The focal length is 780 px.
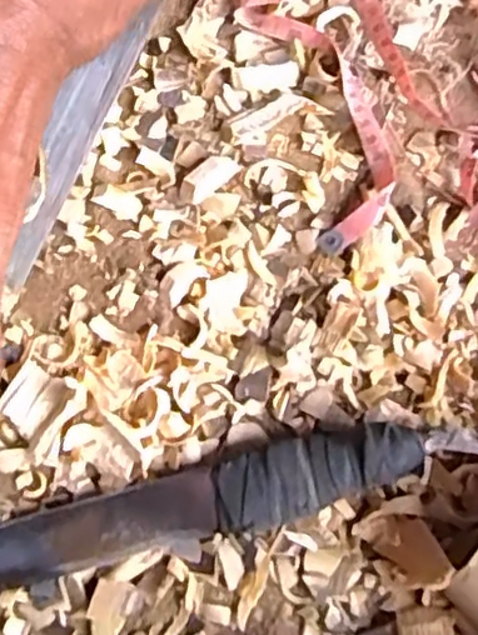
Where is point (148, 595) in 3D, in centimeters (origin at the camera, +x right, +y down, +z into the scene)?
(-4.5, 13.6, 40.3)

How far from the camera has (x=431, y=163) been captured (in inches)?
17.83

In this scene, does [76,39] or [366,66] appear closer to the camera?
[76,39]

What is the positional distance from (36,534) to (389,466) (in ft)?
0.583

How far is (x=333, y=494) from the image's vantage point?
0.400m

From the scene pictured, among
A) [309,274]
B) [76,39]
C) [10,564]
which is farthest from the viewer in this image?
[309,274]

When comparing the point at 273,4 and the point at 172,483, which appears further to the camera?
the point at 273,4

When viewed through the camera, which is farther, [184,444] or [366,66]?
[366,66]

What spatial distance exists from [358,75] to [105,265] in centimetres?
18.6

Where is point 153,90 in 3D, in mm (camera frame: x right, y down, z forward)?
(-50, -133, 448)

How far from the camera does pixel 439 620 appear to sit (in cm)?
39.8

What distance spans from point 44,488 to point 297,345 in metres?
0.150

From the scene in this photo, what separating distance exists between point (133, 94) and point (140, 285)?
0.376 feet

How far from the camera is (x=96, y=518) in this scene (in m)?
0.401

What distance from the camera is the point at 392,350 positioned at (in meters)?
0.431

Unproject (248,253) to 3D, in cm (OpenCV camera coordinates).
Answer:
(0.5, -3.6, 43.5)

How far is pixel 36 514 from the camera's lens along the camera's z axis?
404mm

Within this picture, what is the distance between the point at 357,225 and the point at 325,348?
71mm

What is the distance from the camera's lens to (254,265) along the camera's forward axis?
1.427 feet

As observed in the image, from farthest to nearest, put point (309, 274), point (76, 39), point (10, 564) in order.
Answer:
1. point (309, 274)
2. point (10, 564)
3. point (76, 39)

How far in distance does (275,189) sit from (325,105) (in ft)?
0.187

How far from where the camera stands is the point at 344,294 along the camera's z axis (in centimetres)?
43.2

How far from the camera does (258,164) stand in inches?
17.52
